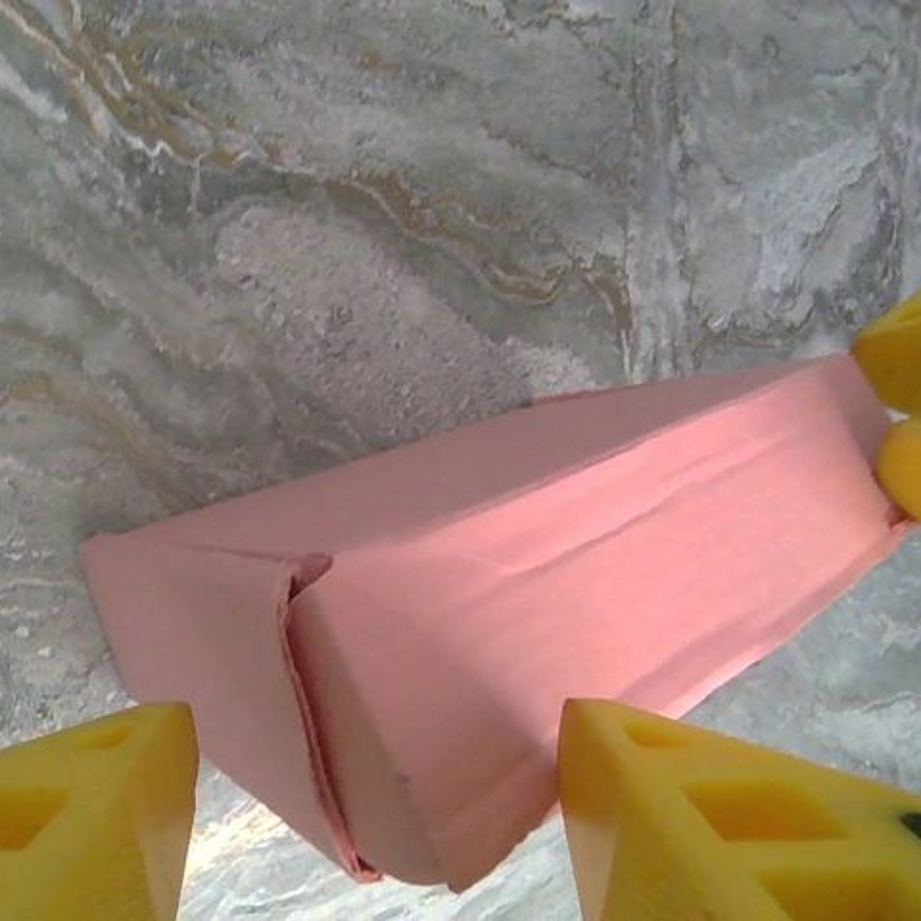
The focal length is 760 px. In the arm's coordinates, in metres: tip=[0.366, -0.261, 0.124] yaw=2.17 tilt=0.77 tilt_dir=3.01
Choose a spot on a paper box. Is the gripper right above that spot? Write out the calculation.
Paper box: at (509, 597)
Spot straight below the gripper: (374, 744)
Error right in the picture ≈ 0.021 m
Error up in the picture ≈ 0.017 m
Picture right, in the arm's axes = (cos(yaw), sin(yaw)) = (cos(2.17), sin(2.17)) = (-0.564, 0.826)
Picture up, in the arm's axes = (-sin(yaw), cos(yaw)) = (-0.826, -0.564)
Move = error right * picture right + error up * picture up = 0.021 * (-0.564, 0.826) + 0.017 * (-0.826, -0.564) = (-0.026, 0.008) m
New position = tip + move = (0.366, -0.261) + (-0.026, 0.008) = (0.340, -0.253) m
Length of the move = sqrt((-0.026)^2 + 0.008^2) = 0.027 m
Lined up (within 0.02 m)? 0.027 >= 0.02, so no
